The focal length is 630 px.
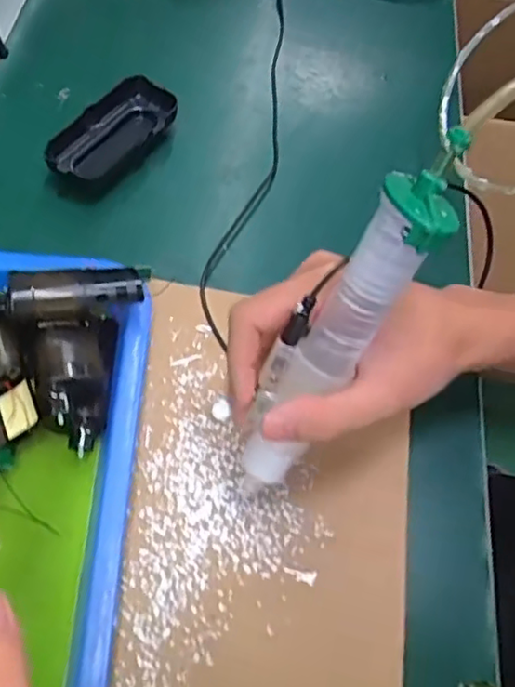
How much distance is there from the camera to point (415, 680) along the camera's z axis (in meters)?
0.338

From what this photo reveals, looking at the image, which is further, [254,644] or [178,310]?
[178,310]

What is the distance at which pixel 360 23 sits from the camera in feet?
2.076

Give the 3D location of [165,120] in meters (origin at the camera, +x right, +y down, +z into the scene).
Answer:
(-0.073, -0.175, 0.481)

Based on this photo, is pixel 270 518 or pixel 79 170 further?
pixel 79 170

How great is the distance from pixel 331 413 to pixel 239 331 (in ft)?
0.186

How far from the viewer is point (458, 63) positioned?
48.1 centimetres

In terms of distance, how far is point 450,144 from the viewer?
0.233m

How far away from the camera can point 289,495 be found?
0.368m

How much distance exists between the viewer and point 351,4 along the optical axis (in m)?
0.621

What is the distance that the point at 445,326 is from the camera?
1.039ft

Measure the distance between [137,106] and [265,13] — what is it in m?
0.187

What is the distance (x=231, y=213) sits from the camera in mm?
464

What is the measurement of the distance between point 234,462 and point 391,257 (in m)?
0.174

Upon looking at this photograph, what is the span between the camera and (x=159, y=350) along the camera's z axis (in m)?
0.404

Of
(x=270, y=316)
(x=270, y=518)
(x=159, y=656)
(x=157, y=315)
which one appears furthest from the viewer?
(x=157, y=315)

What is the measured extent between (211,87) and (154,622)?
436 millimetres

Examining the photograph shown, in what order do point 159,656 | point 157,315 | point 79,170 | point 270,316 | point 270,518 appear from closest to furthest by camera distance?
1. point 270,316
2. point 159,656
3. point 270,518
4. point 157,315
5. point 79,170

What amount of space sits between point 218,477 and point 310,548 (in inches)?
2.53

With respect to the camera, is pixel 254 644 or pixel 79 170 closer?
pixel 254 644

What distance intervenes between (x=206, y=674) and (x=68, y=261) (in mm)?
246

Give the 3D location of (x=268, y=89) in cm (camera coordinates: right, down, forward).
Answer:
(0.9, -22.0, 53.8)

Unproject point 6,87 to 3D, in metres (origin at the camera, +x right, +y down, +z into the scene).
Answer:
(-0.209, -0.212, 0.499)
